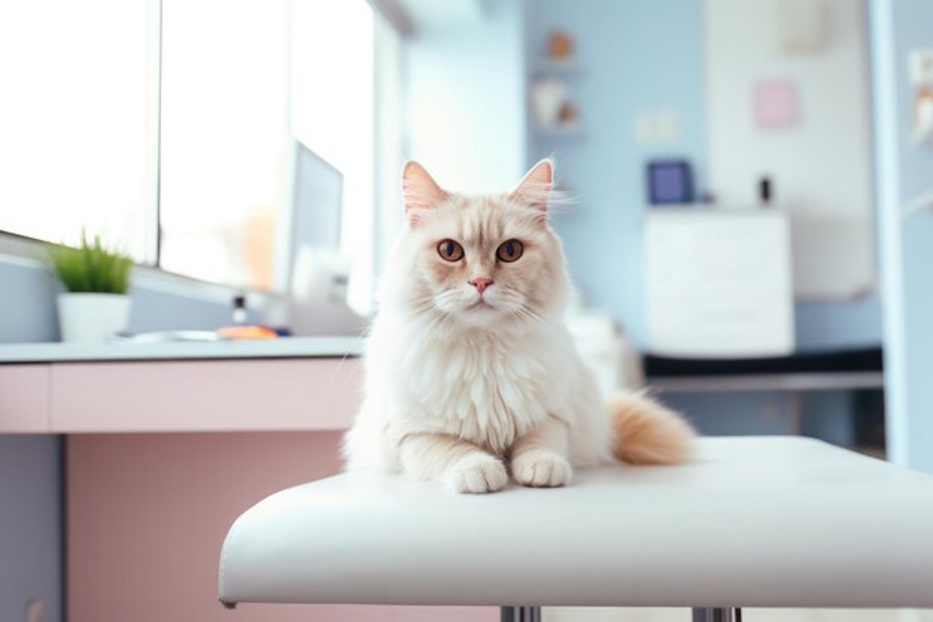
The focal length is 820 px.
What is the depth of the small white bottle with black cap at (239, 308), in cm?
191.2
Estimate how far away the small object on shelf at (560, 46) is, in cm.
565.6
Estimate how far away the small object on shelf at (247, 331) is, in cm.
153.4
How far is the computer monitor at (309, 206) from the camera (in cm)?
192.7
